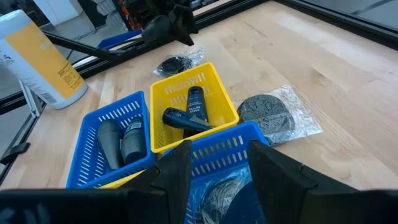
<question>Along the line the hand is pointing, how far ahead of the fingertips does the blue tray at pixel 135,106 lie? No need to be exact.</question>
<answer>around 24 cm</answer>
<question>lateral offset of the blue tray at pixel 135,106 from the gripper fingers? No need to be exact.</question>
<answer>12 cm left</answer>
